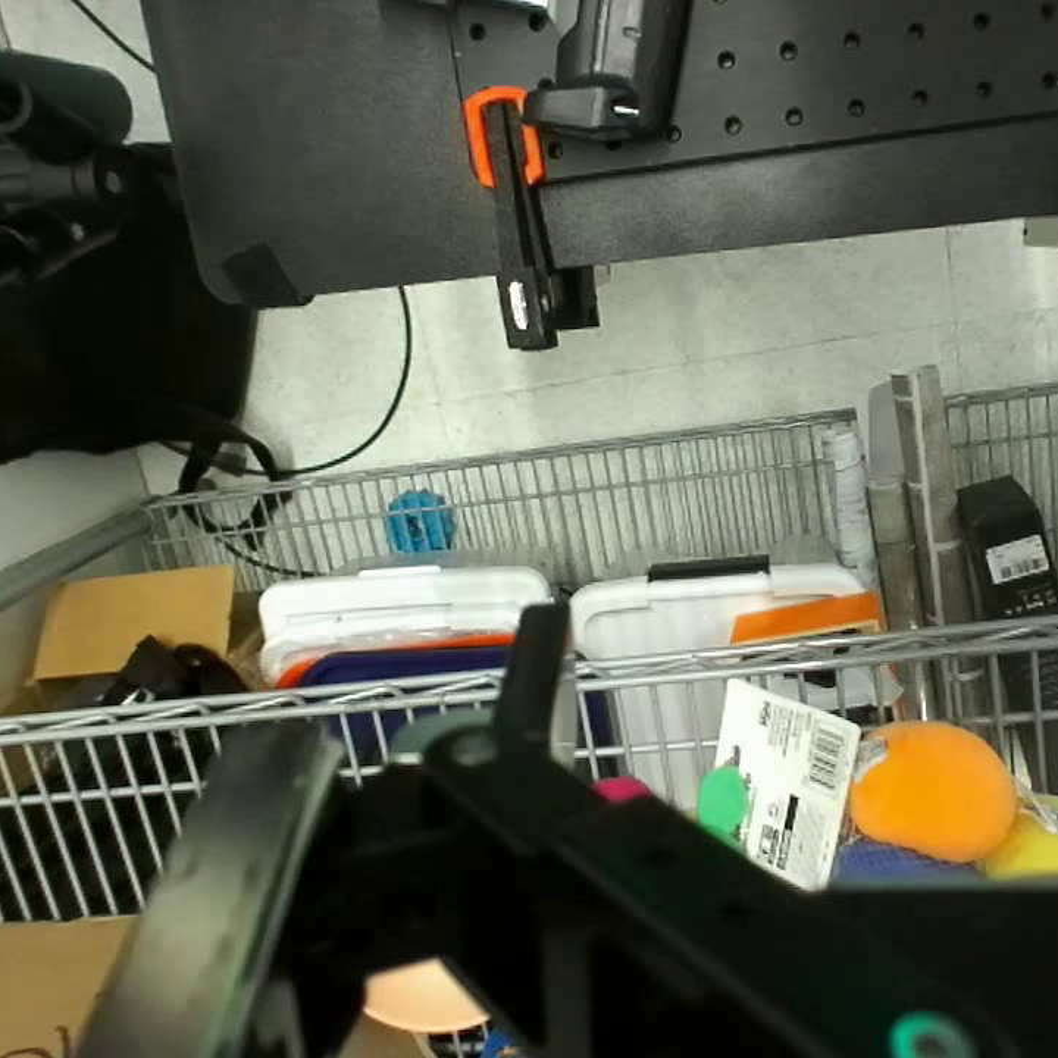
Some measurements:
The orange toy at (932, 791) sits 529 mm from the camera.
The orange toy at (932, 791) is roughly 77 mm across.
